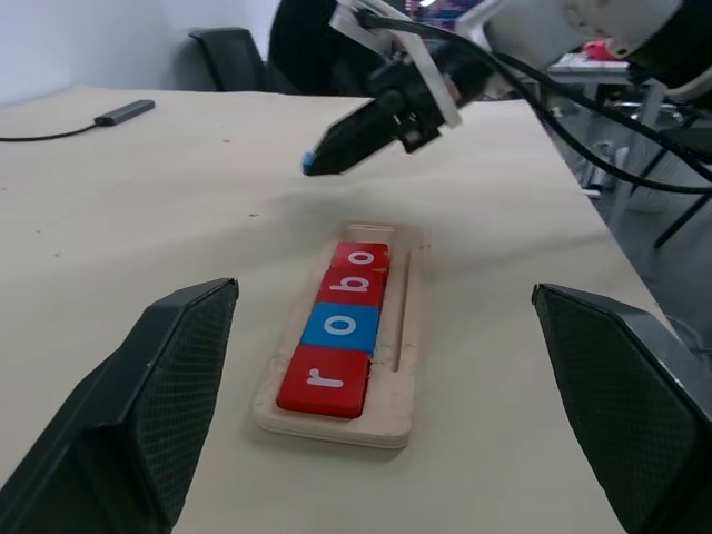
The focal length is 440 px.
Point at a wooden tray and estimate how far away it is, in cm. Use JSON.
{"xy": [384, 425], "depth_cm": 17.6}
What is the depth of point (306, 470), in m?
0.17
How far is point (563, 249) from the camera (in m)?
0.31
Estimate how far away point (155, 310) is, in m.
0.07
